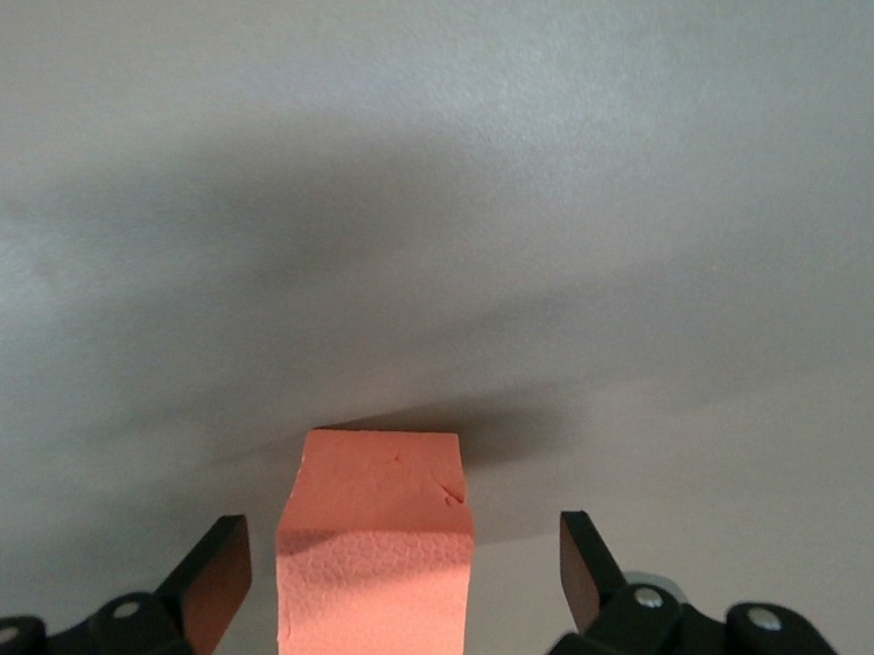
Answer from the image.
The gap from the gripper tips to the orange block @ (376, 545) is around 1.1 cm.
